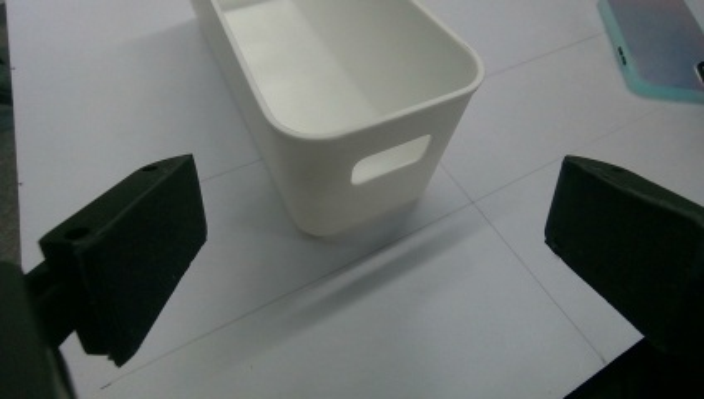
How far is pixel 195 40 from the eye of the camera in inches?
12.24

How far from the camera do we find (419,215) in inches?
8.81

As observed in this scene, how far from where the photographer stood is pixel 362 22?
23.6cm

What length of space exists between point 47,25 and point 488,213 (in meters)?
0.397

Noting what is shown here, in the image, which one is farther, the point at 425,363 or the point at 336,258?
the point at 336,258

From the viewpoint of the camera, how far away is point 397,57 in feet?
0.700

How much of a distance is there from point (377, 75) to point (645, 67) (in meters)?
0.249

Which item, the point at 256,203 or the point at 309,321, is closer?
the point at 309,321

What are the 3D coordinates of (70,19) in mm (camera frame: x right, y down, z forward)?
(-253, -162, 321)

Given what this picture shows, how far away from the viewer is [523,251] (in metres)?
0.213

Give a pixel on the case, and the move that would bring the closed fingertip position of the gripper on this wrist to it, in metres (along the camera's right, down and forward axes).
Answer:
[656, 50], offset (0.271, -0.131, 0.217)

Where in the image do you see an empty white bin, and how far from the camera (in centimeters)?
(332,92), 27.9 centimeters

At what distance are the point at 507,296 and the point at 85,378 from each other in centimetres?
21.6

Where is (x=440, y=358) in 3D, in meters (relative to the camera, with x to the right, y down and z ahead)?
(0.044, 0.079, 0.180)

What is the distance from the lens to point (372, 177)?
0.172 meters

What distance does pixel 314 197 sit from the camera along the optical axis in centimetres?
16.6

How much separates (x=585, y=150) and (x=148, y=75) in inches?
13.27

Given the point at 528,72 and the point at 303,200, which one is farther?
the point at 528,72

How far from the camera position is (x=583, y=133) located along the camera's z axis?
267mm
